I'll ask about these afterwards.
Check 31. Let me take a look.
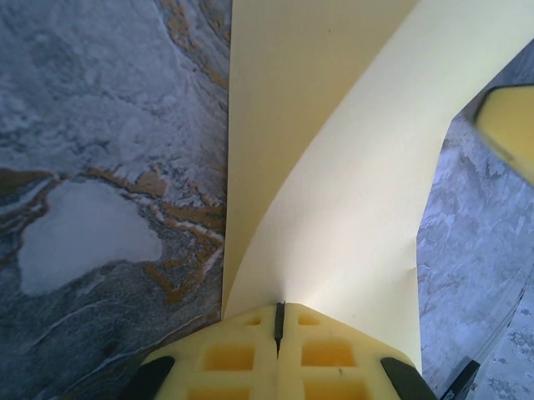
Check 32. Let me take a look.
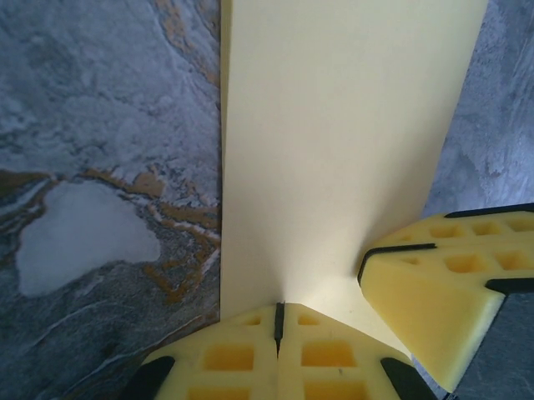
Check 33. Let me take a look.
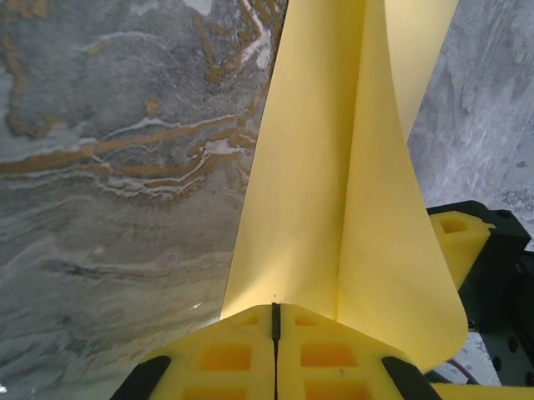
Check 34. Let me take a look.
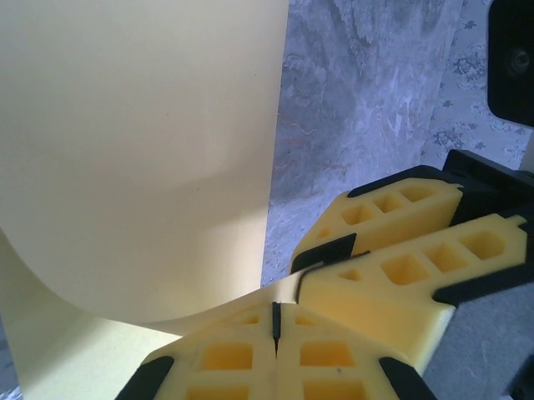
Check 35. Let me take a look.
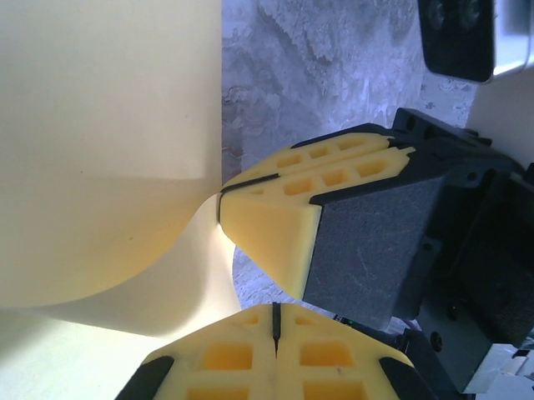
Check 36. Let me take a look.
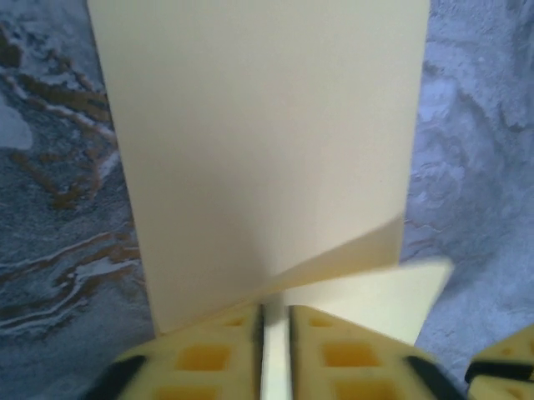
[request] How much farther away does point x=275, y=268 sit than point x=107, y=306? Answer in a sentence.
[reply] With point x=107, y=306 set to zero depth, point x=275, y=268 sits at 25 mm.
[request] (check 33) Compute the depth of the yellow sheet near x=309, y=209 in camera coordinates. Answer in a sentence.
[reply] By my estimate, the yellow sheet near x=309, y=209 is 106 mm from the camera.
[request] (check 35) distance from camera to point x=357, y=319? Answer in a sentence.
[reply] The distance from the camera to point x=357, y=319 comes out to 111 mm.
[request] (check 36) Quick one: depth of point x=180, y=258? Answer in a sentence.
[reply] The distance from the camera to point x=180, y=258 is 76 mm.
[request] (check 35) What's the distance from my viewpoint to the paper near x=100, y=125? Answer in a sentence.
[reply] In camera coordinates, the paper near x=100, y=125 has a depth of 82 mm.
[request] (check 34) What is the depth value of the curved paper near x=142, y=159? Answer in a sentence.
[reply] The curved paper near x=142, y=159 lies at roughly 82 mm from the camera.
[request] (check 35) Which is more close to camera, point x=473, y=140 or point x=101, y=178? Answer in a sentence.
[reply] Point x=473, y=140 and point x=101, y=178 differ in depth, and the closer of them is point x=101, y=178.
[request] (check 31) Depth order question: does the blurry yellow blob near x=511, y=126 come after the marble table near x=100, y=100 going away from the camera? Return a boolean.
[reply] true
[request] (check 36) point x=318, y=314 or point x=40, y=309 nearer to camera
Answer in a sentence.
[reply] Out of point x=318, y=314 and point x=40, y=309, closest to the camera is point x=40, y=309.
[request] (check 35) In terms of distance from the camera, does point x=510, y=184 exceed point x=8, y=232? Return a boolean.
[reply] true
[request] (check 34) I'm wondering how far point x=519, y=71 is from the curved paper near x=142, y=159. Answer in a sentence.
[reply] The distance from the curved paper near x=142, y=159 to point x=519, y=71 is 120 mm.
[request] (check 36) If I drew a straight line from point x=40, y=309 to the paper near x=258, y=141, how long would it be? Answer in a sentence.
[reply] From point x=40, y=309 to the paper near x=258, y=141 it is 57 mm.
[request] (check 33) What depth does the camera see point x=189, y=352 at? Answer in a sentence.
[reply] Measured from the camera, point x=189, y=352 is 65 mm away.
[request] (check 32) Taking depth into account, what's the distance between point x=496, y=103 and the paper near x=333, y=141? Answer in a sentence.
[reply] The Euclidean distance from point x=496, y=103 to the paper near x=333, y=141 measures 111 mm.
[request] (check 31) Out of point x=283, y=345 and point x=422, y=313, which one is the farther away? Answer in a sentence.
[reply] Between point x=283, y=345 and point x=422, y=313, the greater distance from the camera belongs to point x=422, y=313.
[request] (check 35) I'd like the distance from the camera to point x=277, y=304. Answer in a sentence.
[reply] The distance from the camera to point x=277, y=304 is 88 mm.
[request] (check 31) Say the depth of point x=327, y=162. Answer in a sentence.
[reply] Looking through the camera, point x=327, y=162 is about 82 mm away.
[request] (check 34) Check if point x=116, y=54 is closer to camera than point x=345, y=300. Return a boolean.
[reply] true
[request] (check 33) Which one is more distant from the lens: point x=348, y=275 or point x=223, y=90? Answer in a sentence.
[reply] Of point x=348, y=275 and point x=223, y=90, the one with the larger depth is point x=348, y=275.
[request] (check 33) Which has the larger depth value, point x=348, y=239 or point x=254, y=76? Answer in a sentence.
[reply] Of point x=348, y=239 and point x=254, y=76, the camera is farther from point x=348, y=239.
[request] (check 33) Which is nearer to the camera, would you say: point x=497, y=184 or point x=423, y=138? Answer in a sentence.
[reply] Of point x=497, y=184 and point x=423, y=138, the shallower in depth is point x=423, y=138.
